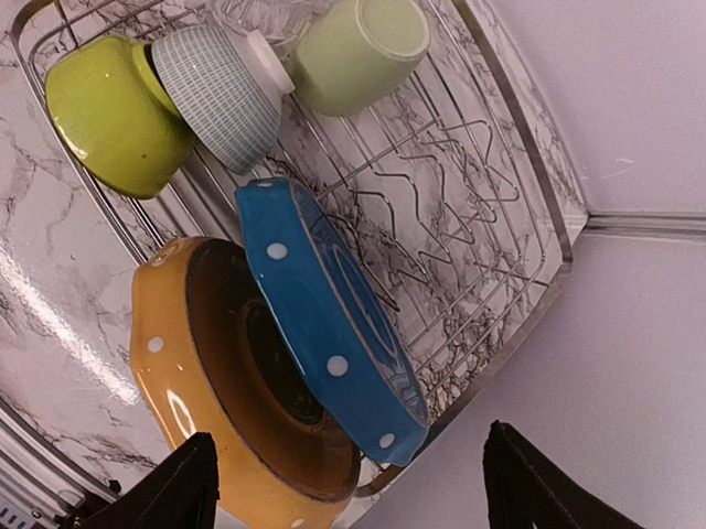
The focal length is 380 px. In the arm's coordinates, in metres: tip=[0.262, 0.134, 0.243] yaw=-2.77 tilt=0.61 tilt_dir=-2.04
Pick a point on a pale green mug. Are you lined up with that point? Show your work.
Pale green mug: at (366, 44)
Going straight down, the gripper lands at: (256, 352)
Gap right in the picture ≈ 0.066 m
Gap up in the picture ≈ 0.173 m
Picture right, in the arm's axes = (cos(yaw), sin(yaw)) = (cos(-2.77), sin(-2.77)) = (-0.932, -0.363)
Picture up, in the arm's axes = (-sin(yaw), cos(yaw)) = (0.363, -0.932)
Move = gap right × picture right + gap up × picture up = 0.066 × (-0.932, -0.363) + 0.173 × (0.363, -0.932) = (0.001, -0.185) m
New position = tip + move = (0.262, 0.134) + (0.001, -0.185) = (0.263, -0.051) m
Length of the move = √(0.001² + (-0.185)²) = 0.185 m
Lined up (within 0.02 m)? 0.185 ≥ 0.02, so no
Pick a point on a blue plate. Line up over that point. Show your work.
Blue plate: at (339, 335)
Going straight down, the gripper lands at: (256, 352)
Gap right in the picture ≈ 0.019 m
Gap up in the picture ≈ 0.019 m
Picture right, in the arm's axes = (cos(yaw), sin(yaw)) = (cos(-2.77), sin(-2.77)) = (-0.932, -0.363)
Picture up, in the arm's axes = (-sin(yaw), cos(yaw)) = (0.363, -0.932)
Move = gap right × picture right + gap up × picture up = 0.019 × (-0.932, -0.363) + 0.019 × (0.363, -0.932) = (-0.011, -0.025) m
New position = tip + move = (0.262, 0.134) + (-0.011, -0.025) = (0.251, 0.109) m
Length of the move = √((-0.011)² + (-0.025)²) = 0.027 m
Already lined up (within 0.02 m)? 0.027 ≥ 0.02, so no
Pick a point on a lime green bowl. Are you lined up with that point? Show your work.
Lime green bowl: at (116, 118)
Going straight down, the gripper lands at: (256, 352)
Gap right in the picture ≈ -0.070 m
Gap up in the picture ≈ 0.118 m
Picture right, in the arm's axes = (cos(yaw), sin(yaw)) = (cos(-2.77), sin(-2.77)) = (-0.932, -0.363)
Picture up, in the arm's axes = (-sin(yaw), cos(yaw)) = (0.363, -0.932)
Move = gap right × picture right + gap up × picture up = -0.070 × (-0.932, -0.363) + 0.118 × (0.363, -0.932) = (0.108, -0.085) m
New position = tip + move = (0.262, 0.134) + (0.108, -0.085) = (0.370, 0.049) m
Length of the move = √(0.108² + (-0.085)²) = 0.137 m
Lined up (within 0.02 m)? 0.137 ≥ 0.02, so no
